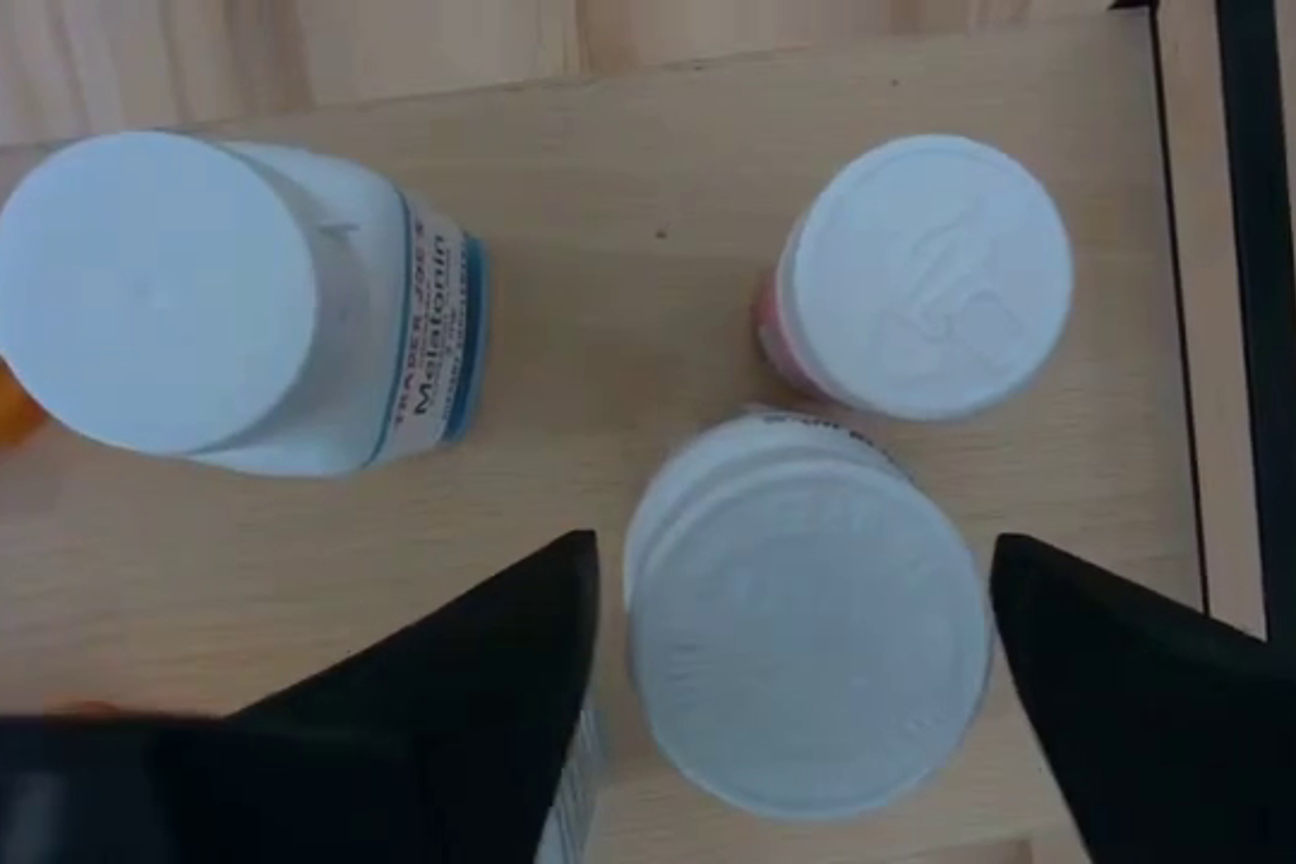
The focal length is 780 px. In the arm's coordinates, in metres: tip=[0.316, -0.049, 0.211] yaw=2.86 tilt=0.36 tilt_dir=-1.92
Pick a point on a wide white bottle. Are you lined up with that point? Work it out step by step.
Wide white bottle: at (805, 610)
Going straight down, the gripper lands at: (811, 574)
Offset right in the picture ≈ -0.003 m
Offset up in the picture ≈ -0.002 m
Picture right, in the arm's axes = (cos(yaw), sin(yaw)) = (cos(2.86), sin(2.86)) = (-0.961, 0.278)
Picture up, in the arm's axes = (-sin(yaw), cos(yaw)) = (-0.278, -0.961)
Move = offset right * picture right + offset up * picture up = -0.003 * (-0.961, 0.278) + (-0.002) * (-0.278, -0.961) = (0.003, 0.001) m
New position = tip + move = (0.316, -0.049) + (0.003, 0.001) = (0.319, -0.048) m
Distance to move = sqrt(0.003^2 + 0.001^2) = 0.003 m
Lined up (within 0.02 m)? 0.003 < 0.02, so yes
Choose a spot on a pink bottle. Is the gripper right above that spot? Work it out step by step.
Pink bottle: at (930, 274)
Going straight down, the gripper lands at: (811, 574)
Offset right in the picture ≈ 0.017 m
Offset up in the picture ≈ 0.042 m
Picture right, in the arm's axes = (cos(yaw), sin(yaw)) = (cos(2.86), sin(2.86)) = (-0.961, 0.278)
Picture up, in the arm's axes = (-sin(yaw), cos(yaw)) = (-0.278, -0.961)
Move = offset right * picture right + offset up * picture up = 0.017 * (-0.961, 0.278) + 0.042 * (-0.278, -0.961) = (-0.028, -0.036) m
New position = tip + move = (0.316, -0.049) + (-0.028, -0.036) = (0.288, -0.085) m
Distance to move = sqrt((-0.028)^2 + (-0.036)^2) = 0.046 m
Lined up (within 0.02 m)? 0.046 >= 0.02, so no
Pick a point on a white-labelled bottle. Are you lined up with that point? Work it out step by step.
White-labelled bottle: at (207, 303)
Going straight down, the gripper lands at: (811, 574)
Offset right in the picture ≈ -0.080 m
Offset up in the picture ≈ 0.036 m
Picture right, in the arm's axes = (cos(yaw), sin(yaw)) = (cos(2.86), sin(2.86)) = (-0.961, 0.278)
Picture up, in the arm's axes = (-sin(yaw), cos(yaw)) = (-0.278, -0.961)
Move = offset right * picture right + offset up * picture up = -0.080 * (-0.961, 0.278) + 0.036 * (-0.278, -0.961) = (0.067, -0.057) m
New position = tip + move = (0.316, -0.049) + (0.067, -0.057) = (0.383, -0.106) m
Distance to move = sqrt(0.067^2 + (-0.057)^2) = 0.088 m
Lined up (within 0.02 m)? 0.088 >= 0.02, so no
